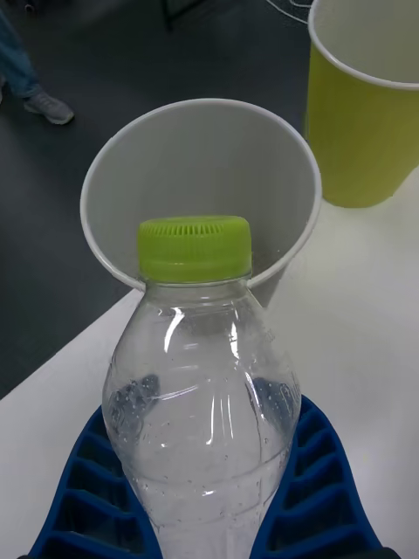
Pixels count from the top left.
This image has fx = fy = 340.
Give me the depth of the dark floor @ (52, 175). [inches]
60.9 in.
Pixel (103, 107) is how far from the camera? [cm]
168.2 cm.
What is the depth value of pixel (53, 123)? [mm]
1645 mm.
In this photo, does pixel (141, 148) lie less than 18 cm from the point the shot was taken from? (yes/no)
No.
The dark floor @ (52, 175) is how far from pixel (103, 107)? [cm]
44.3 cm.
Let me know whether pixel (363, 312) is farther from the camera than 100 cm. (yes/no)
No.
